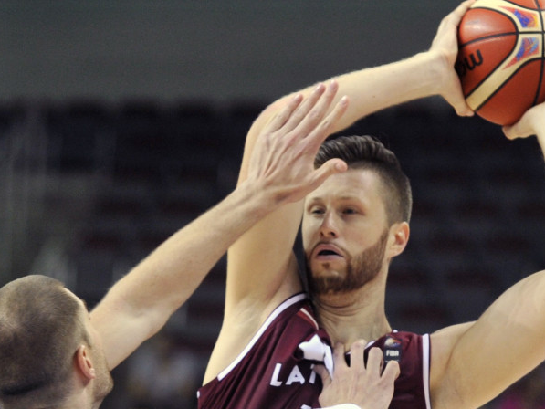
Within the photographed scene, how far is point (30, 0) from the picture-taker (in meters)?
23.4

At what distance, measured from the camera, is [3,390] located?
3.95m

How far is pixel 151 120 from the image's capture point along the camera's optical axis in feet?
68.3

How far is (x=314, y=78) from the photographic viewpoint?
74.2ft

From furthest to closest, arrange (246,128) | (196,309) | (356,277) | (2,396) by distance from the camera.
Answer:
(246,128), (196,309), (356,277), (2,396)

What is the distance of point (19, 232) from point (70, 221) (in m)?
2.22

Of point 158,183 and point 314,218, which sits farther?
point 158,183

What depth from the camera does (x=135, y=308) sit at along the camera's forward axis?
5.09 metres

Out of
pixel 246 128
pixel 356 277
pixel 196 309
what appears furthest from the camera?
pixel 246 128

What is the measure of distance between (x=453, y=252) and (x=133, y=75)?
6739mm

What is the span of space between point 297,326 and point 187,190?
1358cm

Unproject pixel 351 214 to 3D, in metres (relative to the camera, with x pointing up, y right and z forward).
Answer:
(-0.03, 0.25, 5.76)

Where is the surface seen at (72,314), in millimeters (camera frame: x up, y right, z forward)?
(-249, -453, 4112)

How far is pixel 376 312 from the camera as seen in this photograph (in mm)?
6005

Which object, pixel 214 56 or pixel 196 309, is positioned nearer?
pixel 196 309

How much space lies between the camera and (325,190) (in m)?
5.79

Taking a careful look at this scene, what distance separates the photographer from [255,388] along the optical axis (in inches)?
211

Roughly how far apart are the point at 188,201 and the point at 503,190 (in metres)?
3.29

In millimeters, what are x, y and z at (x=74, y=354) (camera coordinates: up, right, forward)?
(-336, -443, 4053)

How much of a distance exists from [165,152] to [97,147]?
768mm

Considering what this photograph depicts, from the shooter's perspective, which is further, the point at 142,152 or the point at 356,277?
the point at 142,152

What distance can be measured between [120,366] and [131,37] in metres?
8.35

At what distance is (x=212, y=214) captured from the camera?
495 cm
